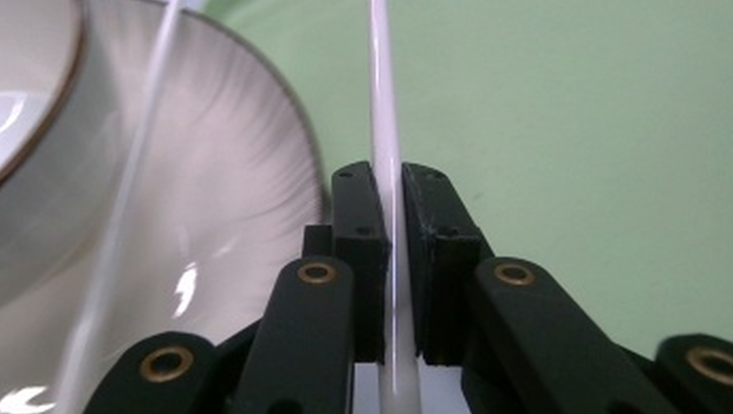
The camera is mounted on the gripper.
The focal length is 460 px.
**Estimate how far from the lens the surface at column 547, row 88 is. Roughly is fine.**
20 cm

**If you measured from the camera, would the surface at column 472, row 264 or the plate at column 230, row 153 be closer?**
the surface at column 472, row 264

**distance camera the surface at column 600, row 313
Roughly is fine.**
16 cm

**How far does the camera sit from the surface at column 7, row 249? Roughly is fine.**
9 cm

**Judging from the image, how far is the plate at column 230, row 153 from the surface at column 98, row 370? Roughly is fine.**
8 cm

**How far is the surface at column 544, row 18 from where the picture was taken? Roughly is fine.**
22 cm

